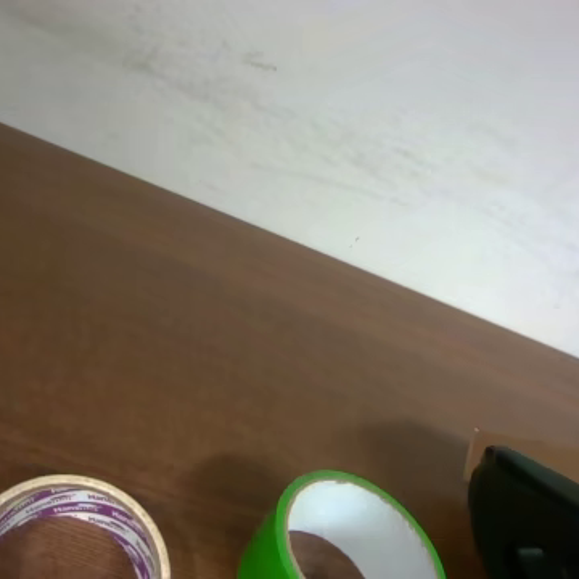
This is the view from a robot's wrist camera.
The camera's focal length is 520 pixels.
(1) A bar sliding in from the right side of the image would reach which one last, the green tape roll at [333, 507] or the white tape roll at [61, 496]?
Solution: the white tape roll
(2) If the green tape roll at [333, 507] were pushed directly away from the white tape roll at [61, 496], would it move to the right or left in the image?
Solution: right
